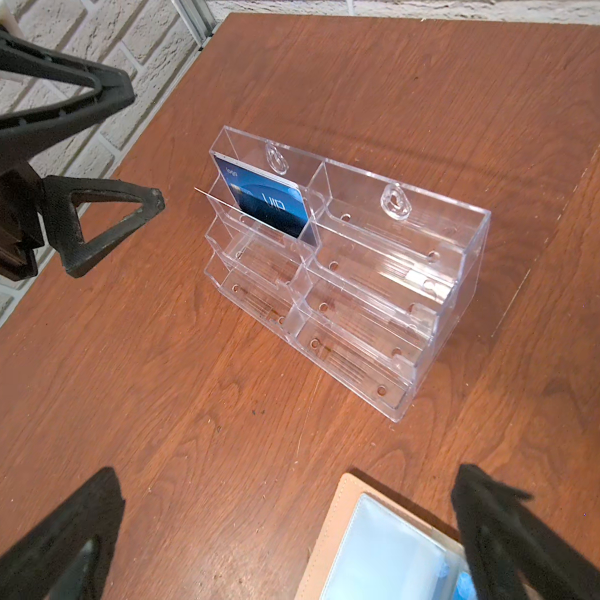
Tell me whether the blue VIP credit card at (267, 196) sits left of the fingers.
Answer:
yes
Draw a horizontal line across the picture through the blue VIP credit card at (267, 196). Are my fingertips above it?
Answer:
no
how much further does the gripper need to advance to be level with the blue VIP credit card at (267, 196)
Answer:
7.4 in
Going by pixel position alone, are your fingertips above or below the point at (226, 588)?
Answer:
above
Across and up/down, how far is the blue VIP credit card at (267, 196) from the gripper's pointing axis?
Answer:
left 0.7 in / up 1.5 in
